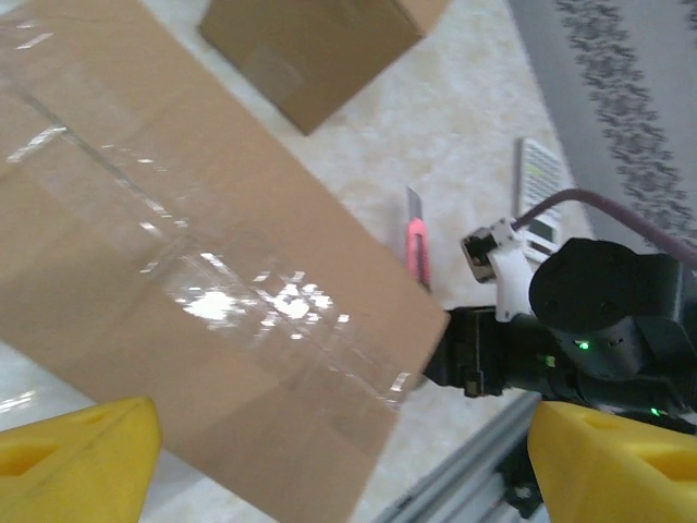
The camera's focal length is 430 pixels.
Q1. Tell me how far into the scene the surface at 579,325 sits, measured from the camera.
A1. The camera is 21.2 cm from the surface at 579,325.

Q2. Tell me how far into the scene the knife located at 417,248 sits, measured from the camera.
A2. The camera is 42.6 cm from the knife located at 417,248.

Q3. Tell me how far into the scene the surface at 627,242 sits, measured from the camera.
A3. The camera is 67.3 cm from the surface at 627,242.

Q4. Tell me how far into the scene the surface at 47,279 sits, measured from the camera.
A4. The camera is 14.7 cm from the surface at 47,279.

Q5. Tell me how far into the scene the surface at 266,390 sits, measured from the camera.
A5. The camera is 17.9 cm from the surface at 266,390.

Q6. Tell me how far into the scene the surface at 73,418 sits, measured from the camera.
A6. The camera is 7.8 cm from the surface at 73,418.

